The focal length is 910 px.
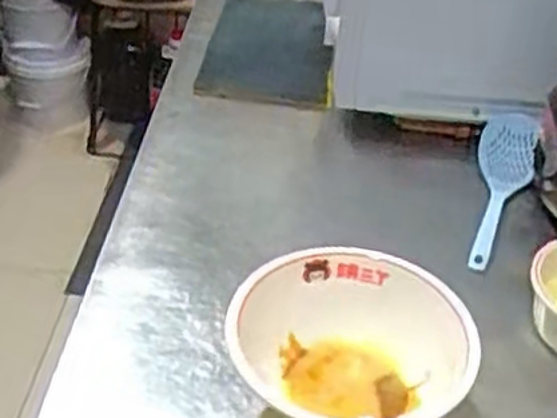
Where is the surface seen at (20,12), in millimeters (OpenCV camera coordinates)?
(-622, -473, 2159)

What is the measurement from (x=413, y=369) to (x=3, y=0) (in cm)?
169.1

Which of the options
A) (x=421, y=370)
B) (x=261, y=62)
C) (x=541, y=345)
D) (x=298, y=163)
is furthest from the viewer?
(x=261, y=62)

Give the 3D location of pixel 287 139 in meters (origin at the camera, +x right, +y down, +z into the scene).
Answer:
(0.011, -0.086, 1.114)

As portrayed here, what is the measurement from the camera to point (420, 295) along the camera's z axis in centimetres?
78.2

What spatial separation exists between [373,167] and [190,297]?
323mm

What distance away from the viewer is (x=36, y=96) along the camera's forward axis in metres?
2.230

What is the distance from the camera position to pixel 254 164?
3.479ft

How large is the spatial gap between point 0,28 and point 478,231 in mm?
1558

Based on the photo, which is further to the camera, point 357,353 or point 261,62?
point 261,62

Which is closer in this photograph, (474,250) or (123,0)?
(474,250)

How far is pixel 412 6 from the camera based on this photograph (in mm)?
1085

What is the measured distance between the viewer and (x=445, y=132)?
1096mm

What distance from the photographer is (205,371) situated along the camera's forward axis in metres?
0.801

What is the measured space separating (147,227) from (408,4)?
42.0cm

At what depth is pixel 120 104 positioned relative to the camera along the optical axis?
7.419 ft

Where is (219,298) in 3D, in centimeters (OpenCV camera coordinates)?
(-5.6, 8.4, 87.0)

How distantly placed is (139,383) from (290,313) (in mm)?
145

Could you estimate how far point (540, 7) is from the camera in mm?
1018

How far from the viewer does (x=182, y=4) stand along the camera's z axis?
1.990m

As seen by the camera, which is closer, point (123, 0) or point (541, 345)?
point (541, 345)

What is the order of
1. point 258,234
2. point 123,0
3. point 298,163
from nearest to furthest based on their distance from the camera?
point 258,234
point 298,163
point 123,0

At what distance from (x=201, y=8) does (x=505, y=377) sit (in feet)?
2.764
